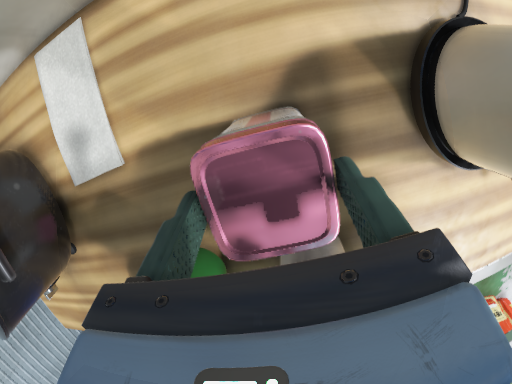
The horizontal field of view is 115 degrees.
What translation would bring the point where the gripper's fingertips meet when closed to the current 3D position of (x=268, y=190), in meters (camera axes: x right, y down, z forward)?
(0.000, 0.001, -0.015)

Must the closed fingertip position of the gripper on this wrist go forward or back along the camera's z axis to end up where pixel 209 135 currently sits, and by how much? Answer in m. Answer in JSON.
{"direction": "forward", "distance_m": 0.107}

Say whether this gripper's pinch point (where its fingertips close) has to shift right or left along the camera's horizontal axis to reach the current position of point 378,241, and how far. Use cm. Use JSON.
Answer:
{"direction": "right", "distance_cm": 3.5}

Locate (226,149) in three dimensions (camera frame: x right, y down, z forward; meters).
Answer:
(-0.015, -0.022, 0.129)

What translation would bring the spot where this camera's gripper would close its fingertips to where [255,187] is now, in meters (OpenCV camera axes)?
(-0.007, 0.000, -0.015)

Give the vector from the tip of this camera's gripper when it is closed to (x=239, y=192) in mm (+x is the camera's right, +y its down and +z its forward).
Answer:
(-16, 3, -13)

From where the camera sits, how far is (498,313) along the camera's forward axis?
1.147 m

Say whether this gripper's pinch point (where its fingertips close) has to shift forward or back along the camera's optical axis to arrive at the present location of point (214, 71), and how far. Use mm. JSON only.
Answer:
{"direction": "forward", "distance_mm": 80}

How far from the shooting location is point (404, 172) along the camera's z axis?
0.850 feet

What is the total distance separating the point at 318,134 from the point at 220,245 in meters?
0.087

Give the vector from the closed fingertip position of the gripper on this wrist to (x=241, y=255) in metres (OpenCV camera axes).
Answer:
(-0.016, 0.042, 0.003)

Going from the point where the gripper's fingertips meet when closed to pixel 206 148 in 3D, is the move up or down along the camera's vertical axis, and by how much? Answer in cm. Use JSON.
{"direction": "up", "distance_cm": 2.0}

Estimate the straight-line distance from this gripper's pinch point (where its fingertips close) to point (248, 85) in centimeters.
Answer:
13.4

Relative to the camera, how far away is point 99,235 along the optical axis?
1.069 feet

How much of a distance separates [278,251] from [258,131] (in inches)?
2.86

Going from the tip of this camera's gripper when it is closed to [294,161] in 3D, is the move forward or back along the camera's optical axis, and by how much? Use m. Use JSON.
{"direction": "back", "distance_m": 0.022}

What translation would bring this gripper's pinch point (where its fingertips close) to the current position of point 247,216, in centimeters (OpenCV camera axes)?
(-1.2, 1.6, -0.8)

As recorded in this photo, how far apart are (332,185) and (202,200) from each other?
72 millimetres

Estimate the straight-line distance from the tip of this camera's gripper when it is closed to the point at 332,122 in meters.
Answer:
0.135

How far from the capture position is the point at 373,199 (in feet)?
0.321
